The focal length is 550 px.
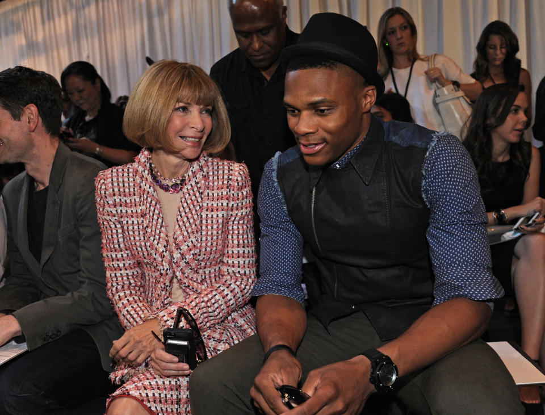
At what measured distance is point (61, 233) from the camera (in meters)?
2.48

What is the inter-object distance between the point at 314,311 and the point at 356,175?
56cm

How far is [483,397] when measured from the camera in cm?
150

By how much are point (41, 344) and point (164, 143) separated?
98cm

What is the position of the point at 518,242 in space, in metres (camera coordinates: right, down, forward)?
(1.45, 0.21, 3.23)

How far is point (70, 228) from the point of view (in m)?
2.48

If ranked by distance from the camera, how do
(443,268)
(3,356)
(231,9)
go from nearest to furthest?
(443,268), (3,356), (231,9)

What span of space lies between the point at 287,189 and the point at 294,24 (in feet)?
18.0

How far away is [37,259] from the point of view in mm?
2629

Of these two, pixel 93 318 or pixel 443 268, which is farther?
pixel 93 318

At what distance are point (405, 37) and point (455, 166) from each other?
9.88 ft

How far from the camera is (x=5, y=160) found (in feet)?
8.66

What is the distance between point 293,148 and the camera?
7.12 feet

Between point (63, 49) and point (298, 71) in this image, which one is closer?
point (298, 71)

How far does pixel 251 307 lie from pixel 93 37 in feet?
29.6

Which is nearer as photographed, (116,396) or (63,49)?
(116,396)

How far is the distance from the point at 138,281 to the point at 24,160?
90 cm

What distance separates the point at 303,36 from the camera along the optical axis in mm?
1941

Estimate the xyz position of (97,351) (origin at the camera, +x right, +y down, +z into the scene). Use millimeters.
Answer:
(-732, 604, 2301)

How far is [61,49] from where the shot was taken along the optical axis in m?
10.6

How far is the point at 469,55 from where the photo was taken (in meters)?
6.15

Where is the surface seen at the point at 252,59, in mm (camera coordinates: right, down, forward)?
(-111, -840, 3123)

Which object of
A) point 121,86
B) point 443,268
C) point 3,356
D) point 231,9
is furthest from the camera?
point 121,86
